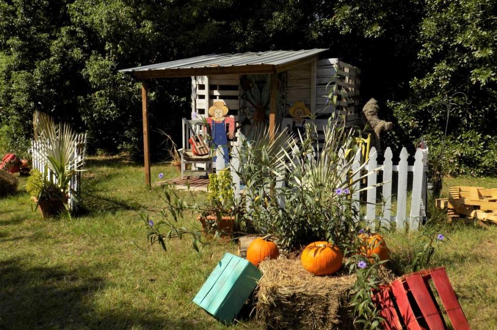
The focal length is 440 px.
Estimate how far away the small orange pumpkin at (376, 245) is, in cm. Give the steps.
Endpoints: (360, 249), (389, 249)
Real size ~ 23.2 cm
Apparent size = 389 - 360 = 29 px
Depth = focal length * real size / apparent size = 440 * 23.2 / 29 = 352.0 cm
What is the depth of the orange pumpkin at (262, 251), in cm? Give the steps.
Endpoints: (246, 258), (276, 244)
Real size ~ 26.9 cm
Apparent size = sqrt((276 - 246)**2 + (258 - 244)**2) = 33 px
Depth = focal length * real size / apparent size = 440 * 26.9 / 33 = 358.7 cm
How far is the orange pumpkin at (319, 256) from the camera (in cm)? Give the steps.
Endpoints: (300, 258), (343, 257)
Real size ~ 30.9 cm
Apparent size = sqrt((343 - 300)**2 + (258 - 257)**2) = 43 px
Depth = focal length * real size / apparent size = 440 * 30.9 / 43 = 316.2 cm
